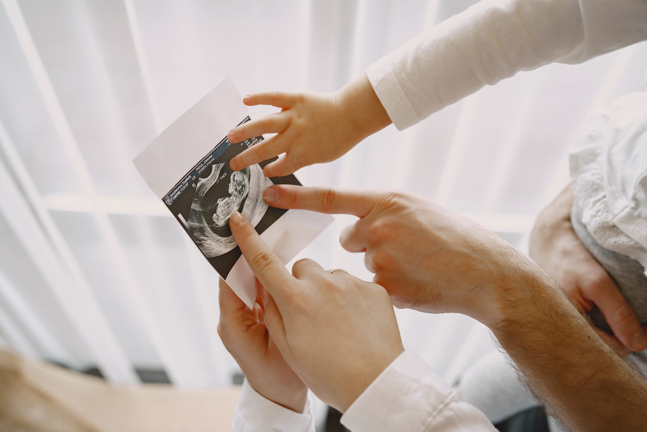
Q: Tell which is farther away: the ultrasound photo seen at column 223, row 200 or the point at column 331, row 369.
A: The ultrasound photo seen at column 223, row 200 is further away.
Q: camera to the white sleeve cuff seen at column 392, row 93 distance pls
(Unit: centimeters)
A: Close to 35cm.
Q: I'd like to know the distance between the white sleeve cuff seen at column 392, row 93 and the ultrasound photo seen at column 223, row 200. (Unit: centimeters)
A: The distance is about 16cm.
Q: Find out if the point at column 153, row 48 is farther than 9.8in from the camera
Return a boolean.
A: true
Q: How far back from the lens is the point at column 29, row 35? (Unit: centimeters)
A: It's about 41cm away.
